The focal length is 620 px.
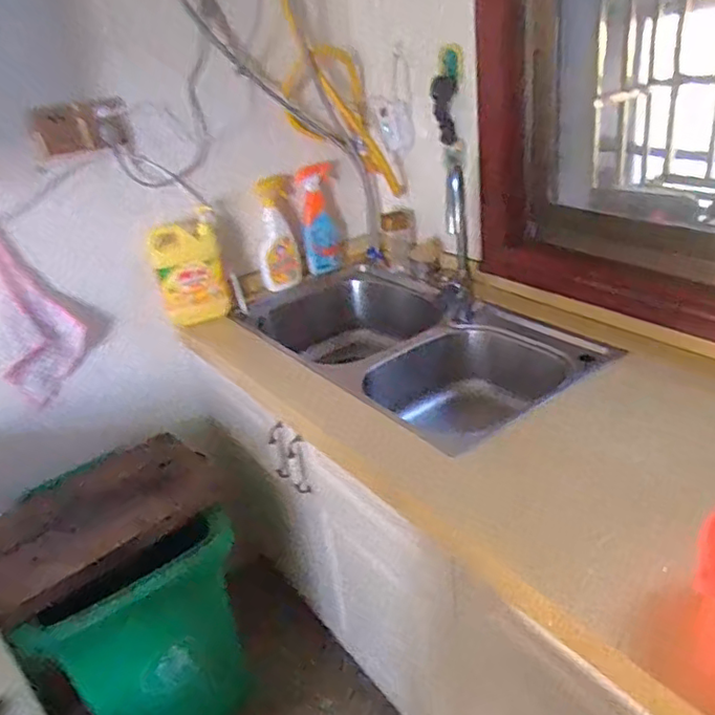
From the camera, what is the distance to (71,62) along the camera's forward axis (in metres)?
1.12

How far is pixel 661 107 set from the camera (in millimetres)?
1645

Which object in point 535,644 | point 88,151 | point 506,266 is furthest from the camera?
point 506,266

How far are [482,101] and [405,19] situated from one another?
0.930 feet

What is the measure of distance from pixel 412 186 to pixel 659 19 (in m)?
0.73

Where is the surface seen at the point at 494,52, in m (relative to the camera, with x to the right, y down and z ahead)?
(0.265, -0.589, 1.203)

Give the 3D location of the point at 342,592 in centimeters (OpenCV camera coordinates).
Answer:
(-3.3, 50.8, 134.2)

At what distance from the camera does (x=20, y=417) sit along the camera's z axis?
1.32m

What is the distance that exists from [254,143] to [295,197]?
6.05 inches

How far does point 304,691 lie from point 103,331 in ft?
3.08

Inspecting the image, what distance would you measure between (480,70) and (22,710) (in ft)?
5.37

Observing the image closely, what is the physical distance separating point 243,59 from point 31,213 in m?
0.54

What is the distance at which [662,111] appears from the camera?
165.4 cm

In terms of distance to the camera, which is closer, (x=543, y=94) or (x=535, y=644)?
(x=535, y=644)

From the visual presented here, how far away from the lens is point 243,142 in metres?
1.40

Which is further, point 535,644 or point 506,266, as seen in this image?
point 506,266

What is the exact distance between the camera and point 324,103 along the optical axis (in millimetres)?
1431

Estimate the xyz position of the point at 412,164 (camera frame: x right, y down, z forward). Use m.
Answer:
(0.131, -0.462, 1.484)

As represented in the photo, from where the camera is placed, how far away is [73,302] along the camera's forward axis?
1324 millimetres

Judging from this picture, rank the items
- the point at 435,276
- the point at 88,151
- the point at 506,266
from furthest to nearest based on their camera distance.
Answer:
the point at 435,276 > the point at 506,266 > the point at 88,151

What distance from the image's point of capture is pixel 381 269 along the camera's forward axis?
5.250 feet

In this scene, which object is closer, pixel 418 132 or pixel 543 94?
pixel 543 94

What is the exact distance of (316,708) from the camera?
1408 millimetres
